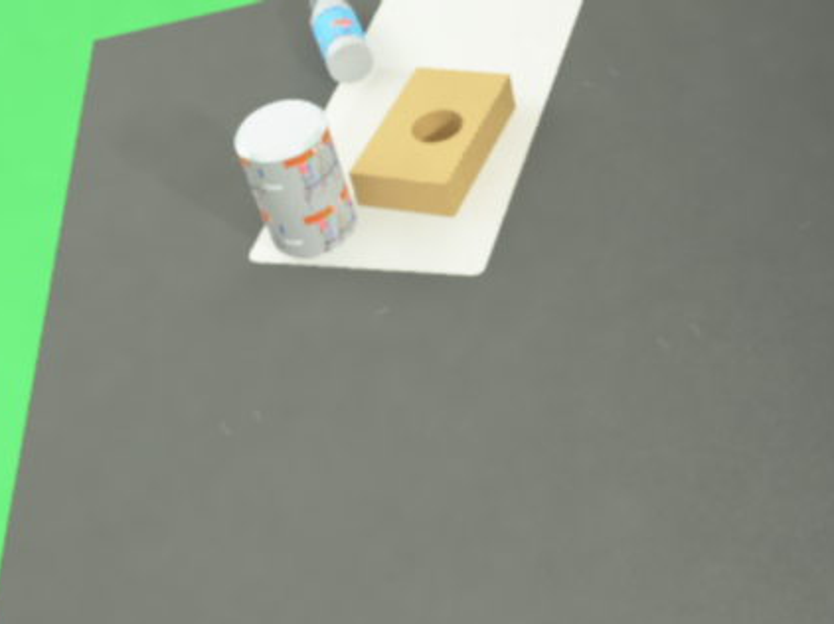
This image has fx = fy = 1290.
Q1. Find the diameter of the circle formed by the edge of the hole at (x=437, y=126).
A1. 4.5cm

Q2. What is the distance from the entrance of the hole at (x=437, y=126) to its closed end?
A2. 3.1cm

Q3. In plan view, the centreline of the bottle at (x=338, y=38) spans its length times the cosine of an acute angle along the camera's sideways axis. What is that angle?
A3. 75 degrees

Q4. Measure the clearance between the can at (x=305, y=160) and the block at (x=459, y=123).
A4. 0.6cm

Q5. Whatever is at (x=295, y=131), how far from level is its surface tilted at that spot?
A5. 0 degrees

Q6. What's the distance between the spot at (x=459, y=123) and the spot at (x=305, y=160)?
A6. 17.3cm

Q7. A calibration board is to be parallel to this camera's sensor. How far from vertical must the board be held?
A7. 44 degrees

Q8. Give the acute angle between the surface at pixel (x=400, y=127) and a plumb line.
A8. 89 degrees

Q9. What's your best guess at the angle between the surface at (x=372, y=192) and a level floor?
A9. 90 degrees

